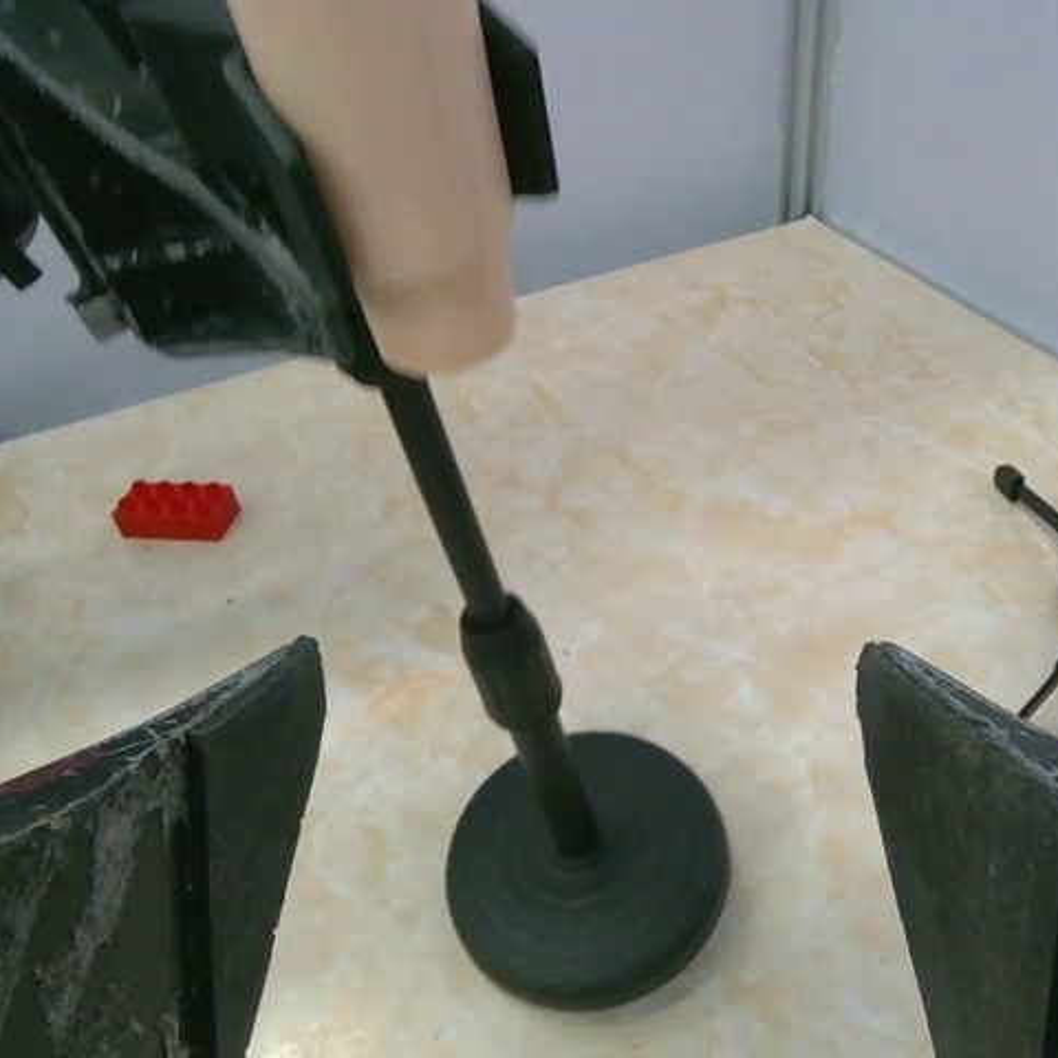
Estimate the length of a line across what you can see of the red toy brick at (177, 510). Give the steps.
True span ≈ 7.1 cm
Edges: (115, 508), (239, 513)
Span in pixels = √((239 - 115)² + (513 - 508)²) = 124 px
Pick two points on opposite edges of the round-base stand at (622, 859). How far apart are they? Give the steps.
True span ≈ 10.8 cm
Edges: (457, 928), (720, 819)
Span in pixels = √((720 - 457)² + (928 - 819)²) = 285 px
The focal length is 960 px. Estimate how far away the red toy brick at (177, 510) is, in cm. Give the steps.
Depth = focal length · true span / span in pixels = 960 · 7.1 / 124 = 55.0 cm
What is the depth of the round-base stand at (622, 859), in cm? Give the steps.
Depth = focal length · true span / span in pixels = 960 · 10.8 / 285 = 36.4 cm
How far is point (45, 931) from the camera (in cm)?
7.5
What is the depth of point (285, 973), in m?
0.363
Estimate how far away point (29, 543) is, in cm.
57.1
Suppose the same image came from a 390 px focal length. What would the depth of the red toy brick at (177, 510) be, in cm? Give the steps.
Depth = focal length · true span / span in pixels = 390 · 7.1 / 124 = 22.3 cm
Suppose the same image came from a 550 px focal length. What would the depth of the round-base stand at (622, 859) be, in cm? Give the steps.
Depth = focal length · true span / span in pixels = 550 · 10.8 / 285 = 20.8 cm
